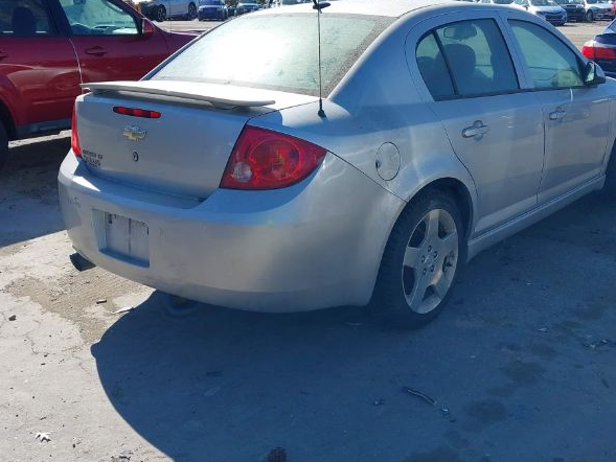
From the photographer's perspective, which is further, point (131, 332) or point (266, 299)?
point (131, 332)

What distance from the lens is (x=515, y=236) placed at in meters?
5.05

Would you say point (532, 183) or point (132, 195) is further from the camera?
point (532, 183)

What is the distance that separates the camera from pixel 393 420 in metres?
2.96

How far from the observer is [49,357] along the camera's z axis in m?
3.59

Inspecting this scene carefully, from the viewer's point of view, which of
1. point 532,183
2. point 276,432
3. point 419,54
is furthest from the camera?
point 532,183

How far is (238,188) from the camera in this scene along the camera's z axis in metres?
3.01

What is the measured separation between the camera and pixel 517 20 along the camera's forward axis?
4.44m

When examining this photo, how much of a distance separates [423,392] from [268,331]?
0.98m

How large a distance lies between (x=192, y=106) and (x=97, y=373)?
1.35 meters

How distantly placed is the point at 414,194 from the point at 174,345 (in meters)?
1.45

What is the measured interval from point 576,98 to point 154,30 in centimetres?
501

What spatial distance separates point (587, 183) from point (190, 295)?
3.31m

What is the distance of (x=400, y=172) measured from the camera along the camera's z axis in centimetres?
330

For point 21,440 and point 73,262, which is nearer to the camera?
point 21,440

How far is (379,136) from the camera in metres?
3.22

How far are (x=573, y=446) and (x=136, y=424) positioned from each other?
1793 millimetres

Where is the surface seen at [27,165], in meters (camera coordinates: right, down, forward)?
(-2.87, -0.68, 7.35)

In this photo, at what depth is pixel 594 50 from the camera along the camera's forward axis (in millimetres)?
8693

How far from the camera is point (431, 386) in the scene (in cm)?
320

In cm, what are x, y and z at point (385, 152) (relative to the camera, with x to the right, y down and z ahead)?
(36, -37, 324)

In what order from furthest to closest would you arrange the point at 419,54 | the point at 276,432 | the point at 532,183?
the point at 532,183 > the point at 419,54 > the point at 276,432

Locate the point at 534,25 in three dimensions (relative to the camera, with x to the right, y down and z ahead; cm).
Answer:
(156, -141, 462)
